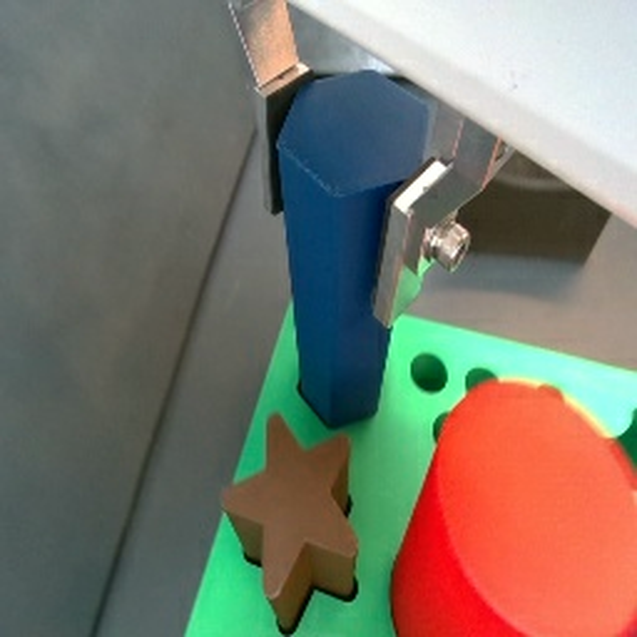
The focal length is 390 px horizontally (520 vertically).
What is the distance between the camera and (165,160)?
333 millimetres

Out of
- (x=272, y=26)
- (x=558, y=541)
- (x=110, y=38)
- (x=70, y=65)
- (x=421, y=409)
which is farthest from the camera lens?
(x=110, y=38)

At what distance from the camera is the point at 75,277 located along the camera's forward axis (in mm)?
253

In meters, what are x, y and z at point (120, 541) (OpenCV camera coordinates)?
(-0.116, 0.101, 0.236)

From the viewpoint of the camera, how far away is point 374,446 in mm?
210

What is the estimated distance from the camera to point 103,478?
23.6cm

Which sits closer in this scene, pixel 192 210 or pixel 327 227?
pixel 327 227

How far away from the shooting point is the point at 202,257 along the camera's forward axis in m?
0.337

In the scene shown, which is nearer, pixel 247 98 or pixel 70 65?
pixel 70 65

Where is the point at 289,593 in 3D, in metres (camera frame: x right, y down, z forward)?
(-0.008, 0.076, 0.143)

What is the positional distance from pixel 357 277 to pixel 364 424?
0.293ft

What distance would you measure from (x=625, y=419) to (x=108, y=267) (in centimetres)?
32.7

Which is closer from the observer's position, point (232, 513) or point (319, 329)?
point (232, 513)

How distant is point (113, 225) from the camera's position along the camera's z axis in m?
0.283

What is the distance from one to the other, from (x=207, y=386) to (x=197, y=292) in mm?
68

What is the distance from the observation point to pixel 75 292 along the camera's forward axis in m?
0.251

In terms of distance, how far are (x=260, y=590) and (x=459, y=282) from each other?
242 mm

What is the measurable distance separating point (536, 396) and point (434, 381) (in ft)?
0.471

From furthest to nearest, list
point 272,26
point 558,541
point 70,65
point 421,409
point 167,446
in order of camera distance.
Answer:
1. point 70,65
2. point 167,446
3. point 421,409
4. point 272,26
5. point 558,541

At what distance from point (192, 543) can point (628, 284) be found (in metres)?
0.366

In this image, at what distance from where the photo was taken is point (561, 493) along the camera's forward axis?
0.313ft

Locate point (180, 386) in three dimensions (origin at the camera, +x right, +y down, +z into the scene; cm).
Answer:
(-9.7, 3.7, 29.1)

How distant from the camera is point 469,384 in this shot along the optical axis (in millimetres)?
239
